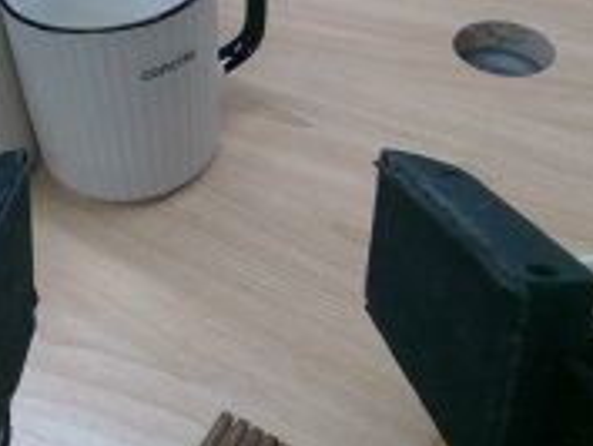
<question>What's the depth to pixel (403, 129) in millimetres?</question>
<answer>361</answer>
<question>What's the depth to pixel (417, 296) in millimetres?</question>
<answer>95</answer>
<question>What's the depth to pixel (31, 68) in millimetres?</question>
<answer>265</answer>
